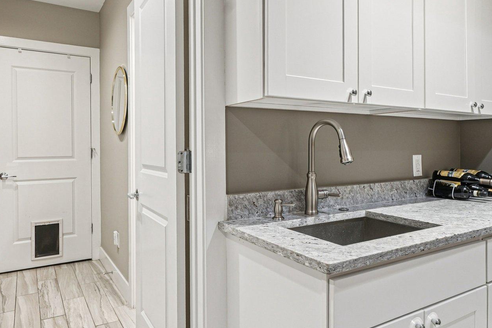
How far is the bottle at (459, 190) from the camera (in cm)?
204.2
